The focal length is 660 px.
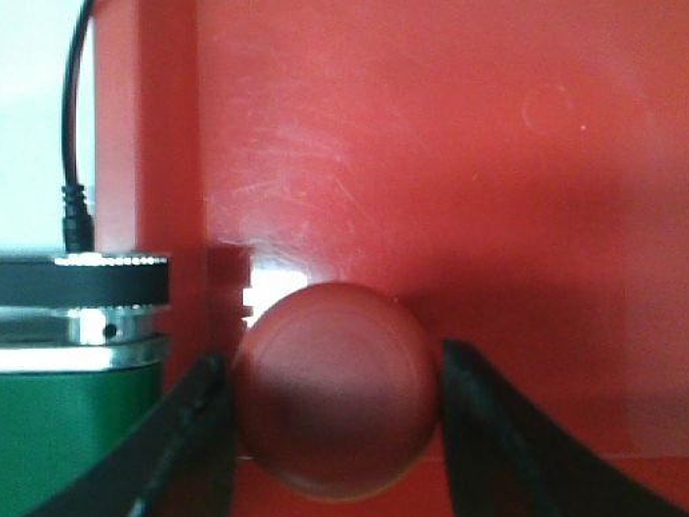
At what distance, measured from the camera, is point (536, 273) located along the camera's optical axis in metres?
0.210

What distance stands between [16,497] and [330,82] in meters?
0.145

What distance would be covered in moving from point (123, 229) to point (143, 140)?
2.6cm

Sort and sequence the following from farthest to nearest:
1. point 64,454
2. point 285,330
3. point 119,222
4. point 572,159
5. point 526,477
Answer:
point 572,159 → point 119,222 → point 64,454 → point 285,330 → point 526,477

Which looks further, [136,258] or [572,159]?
[572,159]

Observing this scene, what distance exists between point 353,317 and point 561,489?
5.2 centimetres

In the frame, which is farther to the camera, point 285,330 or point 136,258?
point 136,258

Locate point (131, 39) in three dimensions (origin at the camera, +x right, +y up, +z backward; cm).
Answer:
(-6.2, 6.4, -18.8)

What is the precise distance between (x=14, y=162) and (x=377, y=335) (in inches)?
6.34

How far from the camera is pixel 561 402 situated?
20.8 centimetres

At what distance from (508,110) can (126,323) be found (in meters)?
0.135

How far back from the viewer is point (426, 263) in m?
0.211

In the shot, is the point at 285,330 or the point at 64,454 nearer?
the point at 285,330

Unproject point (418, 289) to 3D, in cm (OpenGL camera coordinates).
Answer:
(2.4, -1.0, -21.1)

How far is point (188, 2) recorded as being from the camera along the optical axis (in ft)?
0.694

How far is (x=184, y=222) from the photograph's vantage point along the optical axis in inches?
8.05

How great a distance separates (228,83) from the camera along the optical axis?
0.214 meters

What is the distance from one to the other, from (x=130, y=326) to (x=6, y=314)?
0.098 ft

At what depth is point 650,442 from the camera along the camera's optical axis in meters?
0.205

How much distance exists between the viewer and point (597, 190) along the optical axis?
20.9 cm

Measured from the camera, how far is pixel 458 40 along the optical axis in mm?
212

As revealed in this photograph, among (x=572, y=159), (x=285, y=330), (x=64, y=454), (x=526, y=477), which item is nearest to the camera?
(x=526, y=477)

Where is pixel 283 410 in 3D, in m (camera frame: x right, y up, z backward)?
(-0.010, -0.026, -0.112)
